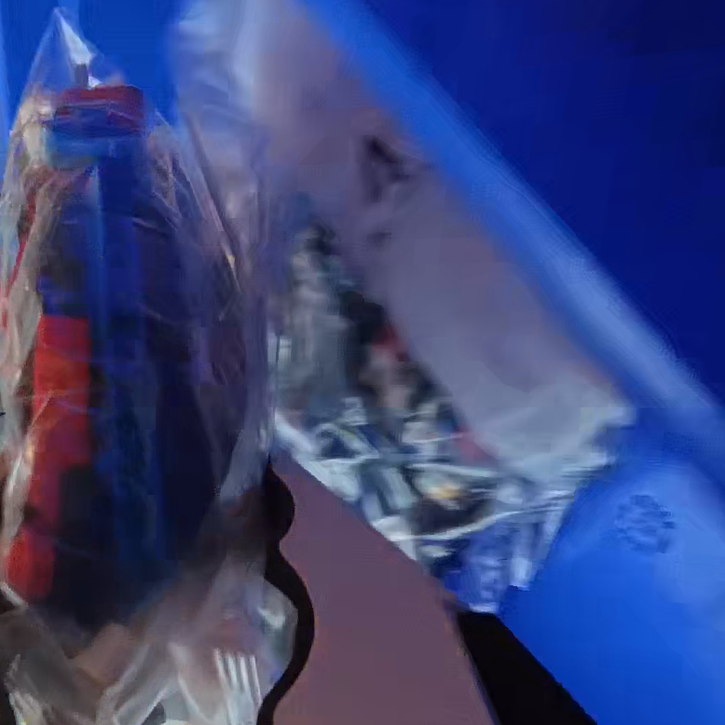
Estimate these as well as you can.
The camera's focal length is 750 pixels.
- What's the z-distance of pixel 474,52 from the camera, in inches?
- 3.3 in
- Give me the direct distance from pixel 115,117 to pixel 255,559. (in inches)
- 3.0 in
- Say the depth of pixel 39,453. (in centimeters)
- 8.9 cm
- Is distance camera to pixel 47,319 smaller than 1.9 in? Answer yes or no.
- no
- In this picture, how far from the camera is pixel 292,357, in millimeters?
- 234 mm
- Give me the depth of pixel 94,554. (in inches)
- 3.4 in
